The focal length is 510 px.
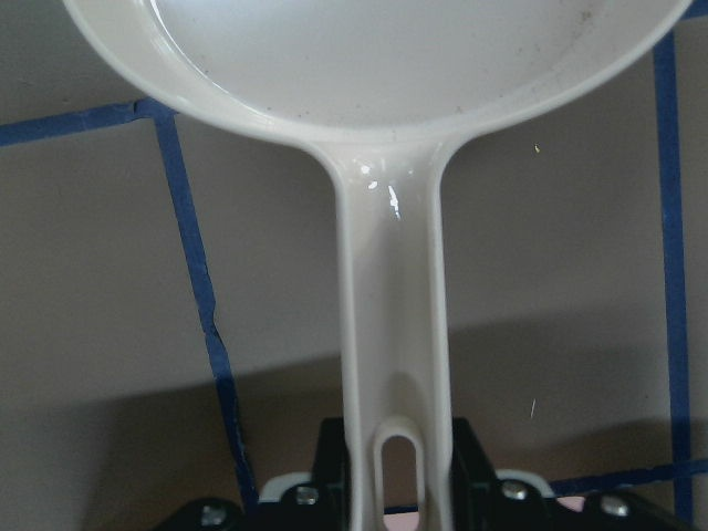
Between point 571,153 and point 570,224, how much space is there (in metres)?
0.034

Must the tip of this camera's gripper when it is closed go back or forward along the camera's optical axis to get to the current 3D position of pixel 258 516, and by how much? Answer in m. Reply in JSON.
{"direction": "back", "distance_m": 0.056}

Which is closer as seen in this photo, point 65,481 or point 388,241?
point 388,241

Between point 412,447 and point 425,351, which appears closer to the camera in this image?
point 425,351

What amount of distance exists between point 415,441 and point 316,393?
0.459 ft

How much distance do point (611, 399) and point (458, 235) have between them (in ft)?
0.397

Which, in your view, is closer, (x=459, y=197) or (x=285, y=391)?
(x=459, y=197)

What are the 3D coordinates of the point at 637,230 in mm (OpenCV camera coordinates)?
(139, -17, 254)

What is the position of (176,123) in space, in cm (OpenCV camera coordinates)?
(-8.7, -6.9, 24.9)

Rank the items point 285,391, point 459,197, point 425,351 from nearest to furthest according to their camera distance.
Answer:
point 425,351
point 459,197
point 285,391

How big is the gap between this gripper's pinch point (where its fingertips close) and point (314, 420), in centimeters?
12.5

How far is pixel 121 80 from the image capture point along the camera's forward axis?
0.807 feet

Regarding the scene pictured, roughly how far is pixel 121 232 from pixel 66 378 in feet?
0.288

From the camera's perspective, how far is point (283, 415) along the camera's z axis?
0.910 feet

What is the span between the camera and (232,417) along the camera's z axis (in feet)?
0.914

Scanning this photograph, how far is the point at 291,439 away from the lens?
280 millimetres

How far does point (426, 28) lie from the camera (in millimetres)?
189

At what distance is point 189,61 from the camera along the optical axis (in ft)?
0.610

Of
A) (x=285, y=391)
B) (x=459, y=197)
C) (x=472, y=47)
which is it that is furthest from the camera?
(x=285, y=391)

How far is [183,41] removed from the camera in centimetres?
18.7

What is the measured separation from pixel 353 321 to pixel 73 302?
191 mm

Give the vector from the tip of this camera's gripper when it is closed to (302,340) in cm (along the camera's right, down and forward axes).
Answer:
(-4.0, -1.9, 10.9)

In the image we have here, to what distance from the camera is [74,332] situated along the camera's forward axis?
27.2 centimetres

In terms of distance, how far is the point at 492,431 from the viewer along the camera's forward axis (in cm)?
27.6

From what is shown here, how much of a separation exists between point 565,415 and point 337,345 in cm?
12.7

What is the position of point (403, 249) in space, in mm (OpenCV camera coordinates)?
(14, -5, 150)

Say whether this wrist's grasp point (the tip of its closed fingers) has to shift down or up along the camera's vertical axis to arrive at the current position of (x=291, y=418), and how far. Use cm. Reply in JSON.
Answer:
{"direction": "down", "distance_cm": 2.5}
